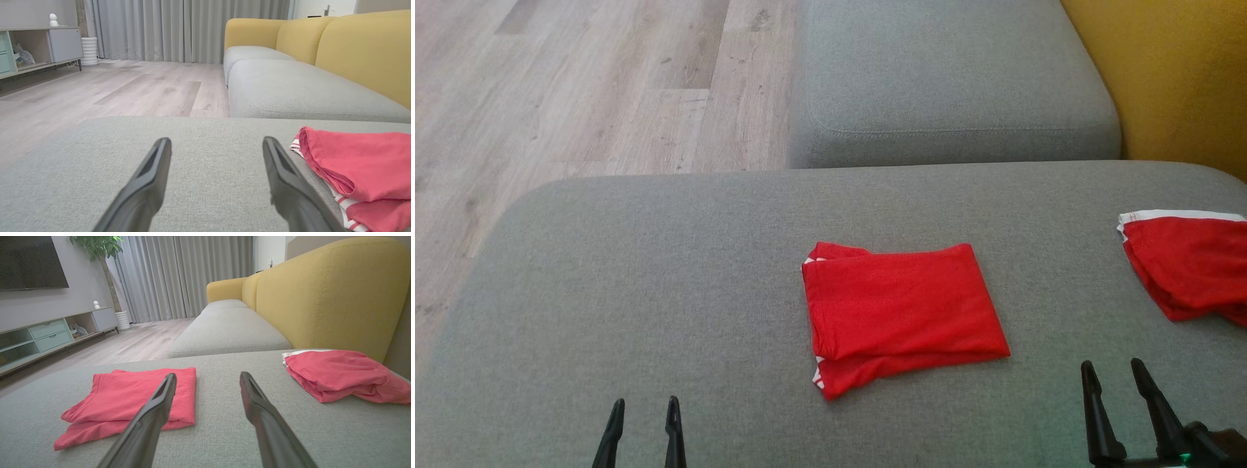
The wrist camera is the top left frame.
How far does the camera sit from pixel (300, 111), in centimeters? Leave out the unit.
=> 68.5
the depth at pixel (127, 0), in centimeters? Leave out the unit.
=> 350.7
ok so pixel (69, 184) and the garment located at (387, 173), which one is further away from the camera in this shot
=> pixel (69, 184)
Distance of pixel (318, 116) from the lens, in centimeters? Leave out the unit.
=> 67.9
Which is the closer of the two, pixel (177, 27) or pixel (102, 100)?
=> pixel (102, 100)
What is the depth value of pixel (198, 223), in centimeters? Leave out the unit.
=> 22.8
